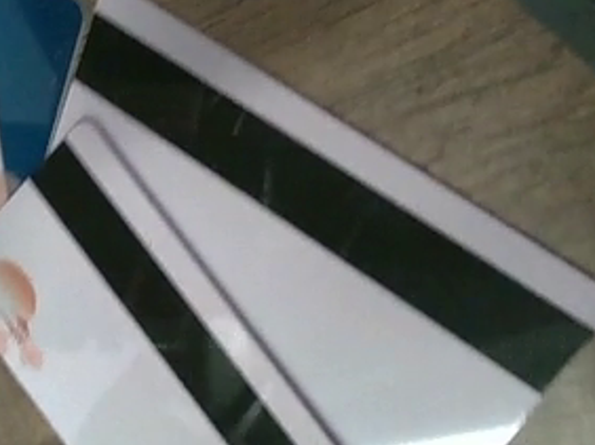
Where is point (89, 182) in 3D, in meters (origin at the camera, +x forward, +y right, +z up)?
(0.135, -0.035, 0.007)

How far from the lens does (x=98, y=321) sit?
14.5 cm

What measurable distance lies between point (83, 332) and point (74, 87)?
0.045 m

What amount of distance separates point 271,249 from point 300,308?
0.033 feet

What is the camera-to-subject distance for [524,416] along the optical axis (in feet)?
0.386

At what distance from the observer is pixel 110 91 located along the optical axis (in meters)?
0.129

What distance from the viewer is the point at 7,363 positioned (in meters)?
0.160

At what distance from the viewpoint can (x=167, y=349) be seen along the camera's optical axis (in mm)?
140

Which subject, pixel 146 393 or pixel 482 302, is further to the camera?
pixel 146 393

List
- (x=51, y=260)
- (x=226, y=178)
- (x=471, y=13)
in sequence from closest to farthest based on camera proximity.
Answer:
(x=471, y=13), (x=226, y=178), (x=51, y=260)

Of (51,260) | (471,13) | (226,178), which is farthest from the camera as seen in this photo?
(51,260)

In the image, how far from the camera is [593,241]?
10.6 centimetres

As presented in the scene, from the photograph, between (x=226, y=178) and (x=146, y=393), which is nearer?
(x=226, y=178)

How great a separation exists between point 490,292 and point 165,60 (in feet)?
0.188

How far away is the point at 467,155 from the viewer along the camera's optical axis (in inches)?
4.29

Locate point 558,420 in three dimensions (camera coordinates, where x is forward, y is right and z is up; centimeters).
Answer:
(11.6, 3.5, -2.7)

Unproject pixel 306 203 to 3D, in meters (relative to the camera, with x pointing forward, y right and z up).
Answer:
(0.121, 0.001, 0.003)

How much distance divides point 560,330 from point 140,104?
0.227ft

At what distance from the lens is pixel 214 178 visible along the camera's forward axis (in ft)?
0.414

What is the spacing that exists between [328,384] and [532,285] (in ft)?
0.119

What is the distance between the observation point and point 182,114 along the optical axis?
0.408 feet

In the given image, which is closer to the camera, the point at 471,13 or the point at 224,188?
the point at 471,13

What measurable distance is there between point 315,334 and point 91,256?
42 millimetres
